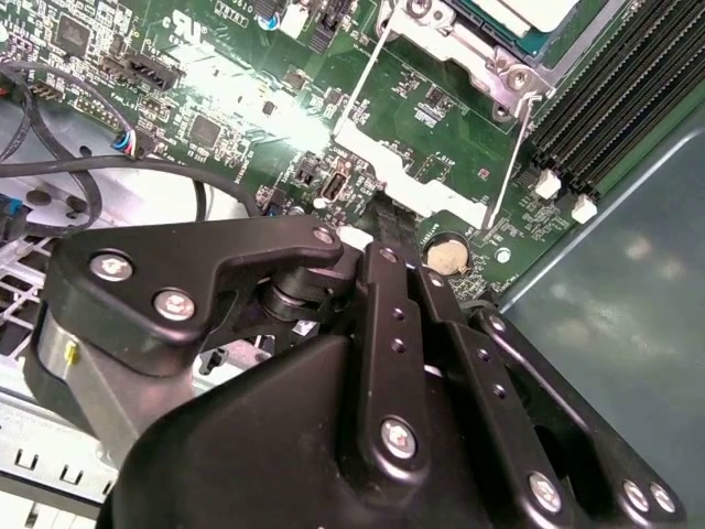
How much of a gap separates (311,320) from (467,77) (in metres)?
0.118

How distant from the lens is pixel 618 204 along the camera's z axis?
0.185 metres

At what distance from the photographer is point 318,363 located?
80 millimetres

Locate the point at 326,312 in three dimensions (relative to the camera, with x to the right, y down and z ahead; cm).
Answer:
(-0.6, 1.3, 11.3)

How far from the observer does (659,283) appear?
0.649ft

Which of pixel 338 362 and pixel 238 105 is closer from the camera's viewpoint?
pixel 338 362

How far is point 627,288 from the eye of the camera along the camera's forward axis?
0.656 ft

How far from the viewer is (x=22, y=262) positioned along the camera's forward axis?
0.626 feet

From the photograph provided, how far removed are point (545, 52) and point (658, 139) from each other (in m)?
0.063

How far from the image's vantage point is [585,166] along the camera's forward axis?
0.600 feet

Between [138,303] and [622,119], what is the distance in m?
0.186

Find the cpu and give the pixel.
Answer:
[523,14]

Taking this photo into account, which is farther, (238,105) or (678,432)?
(678,432)

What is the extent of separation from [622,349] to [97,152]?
0.280 metres

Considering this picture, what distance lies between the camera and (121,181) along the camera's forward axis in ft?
0.707

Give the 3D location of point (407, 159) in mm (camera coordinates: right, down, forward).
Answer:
(24, -44, 189)

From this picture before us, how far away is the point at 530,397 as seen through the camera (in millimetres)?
104

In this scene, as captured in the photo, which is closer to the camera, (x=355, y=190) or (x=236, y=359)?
(x=236, y=359)
